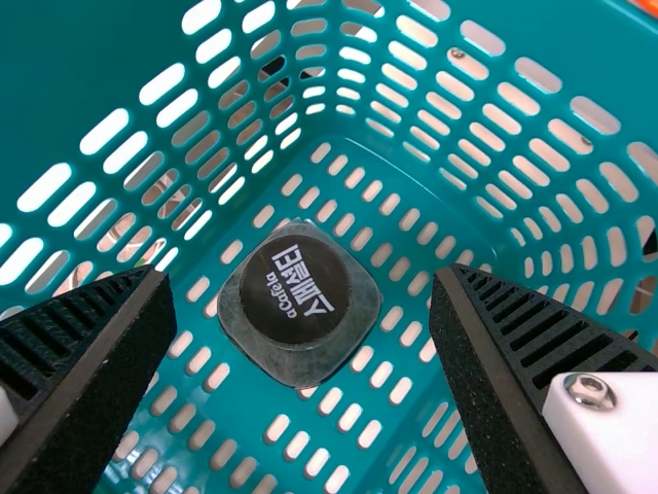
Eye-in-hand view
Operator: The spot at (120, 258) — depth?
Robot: 9.2 inches
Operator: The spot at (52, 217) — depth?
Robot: 7.3 inches
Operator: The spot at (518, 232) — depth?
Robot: 11.4 inches
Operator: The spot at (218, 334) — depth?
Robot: 11.6 inches
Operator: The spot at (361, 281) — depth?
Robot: 7.0 inches
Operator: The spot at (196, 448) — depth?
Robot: 10.8 inches
